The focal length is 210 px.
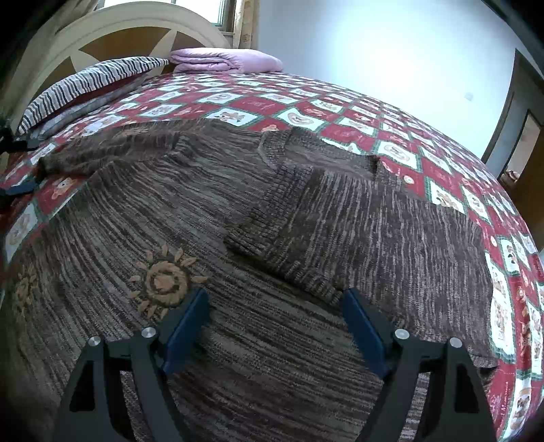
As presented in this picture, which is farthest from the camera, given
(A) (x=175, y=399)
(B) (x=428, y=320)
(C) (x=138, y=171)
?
(C) (x=138, y=171)

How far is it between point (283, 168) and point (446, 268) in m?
0.172

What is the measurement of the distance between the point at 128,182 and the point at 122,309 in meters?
0.126

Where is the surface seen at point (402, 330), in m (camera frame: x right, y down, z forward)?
(0.052, 0.040, 0.067)

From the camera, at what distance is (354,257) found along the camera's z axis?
0.133m

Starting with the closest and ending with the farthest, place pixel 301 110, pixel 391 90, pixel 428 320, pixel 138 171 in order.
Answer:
1. pixel 428 320
2. pixel 138 171
3. pixel 301 110
4. pixel 391 90

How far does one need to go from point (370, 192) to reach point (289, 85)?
0.673m

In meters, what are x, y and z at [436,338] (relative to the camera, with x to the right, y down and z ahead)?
(0.107, 0.069, 0.093)

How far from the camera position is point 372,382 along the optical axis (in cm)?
8.0

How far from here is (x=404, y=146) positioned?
0.340 m

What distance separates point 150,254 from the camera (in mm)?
122

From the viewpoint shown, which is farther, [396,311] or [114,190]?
[114,190]

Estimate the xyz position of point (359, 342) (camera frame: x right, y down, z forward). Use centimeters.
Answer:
(3.9, 4.9, 7.9)

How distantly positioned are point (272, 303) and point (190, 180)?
0.130m

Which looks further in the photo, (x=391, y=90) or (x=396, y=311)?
(x=391, y=90)

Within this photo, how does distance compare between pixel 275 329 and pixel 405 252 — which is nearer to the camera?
pixel 275 329

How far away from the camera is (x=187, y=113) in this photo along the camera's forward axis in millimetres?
319

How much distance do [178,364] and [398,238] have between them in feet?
0.550

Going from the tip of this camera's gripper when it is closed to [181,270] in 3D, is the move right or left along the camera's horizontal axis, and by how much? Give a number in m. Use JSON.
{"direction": "left", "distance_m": 0.059}

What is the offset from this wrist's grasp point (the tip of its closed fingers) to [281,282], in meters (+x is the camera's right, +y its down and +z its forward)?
(0.003, -0.008, -0.007)

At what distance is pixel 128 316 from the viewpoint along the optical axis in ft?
0.305

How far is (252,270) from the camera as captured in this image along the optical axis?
0.126 m

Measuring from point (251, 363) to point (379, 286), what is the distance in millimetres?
91

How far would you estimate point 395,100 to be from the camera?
4.593 feet

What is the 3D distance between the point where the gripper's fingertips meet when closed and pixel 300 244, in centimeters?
3.4

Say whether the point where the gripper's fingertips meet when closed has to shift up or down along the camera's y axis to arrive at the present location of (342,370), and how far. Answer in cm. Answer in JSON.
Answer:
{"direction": "down", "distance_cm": 3.4}

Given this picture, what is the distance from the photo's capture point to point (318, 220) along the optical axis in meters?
0.152
